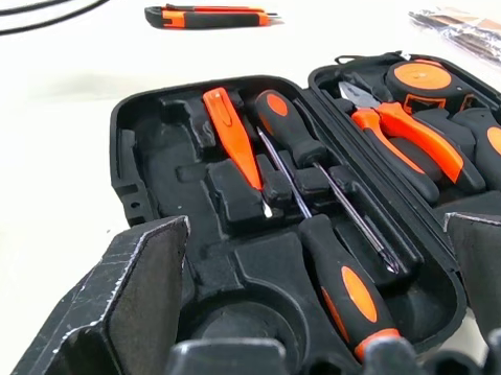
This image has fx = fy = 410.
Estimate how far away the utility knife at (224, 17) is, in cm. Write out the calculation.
Real size ≈ 15.2 cm
Endpoints: (145, 17), (277, 17)
Apparent size = 277 − 145 = 132 px
Distance = focal length × real size ÷ apparent size = 410 × 15.2 ÷ 132 = 47.2 cm
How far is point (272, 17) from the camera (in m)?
0.493
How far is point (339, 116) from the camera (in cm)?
28.7
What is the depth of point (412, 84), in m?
0.323
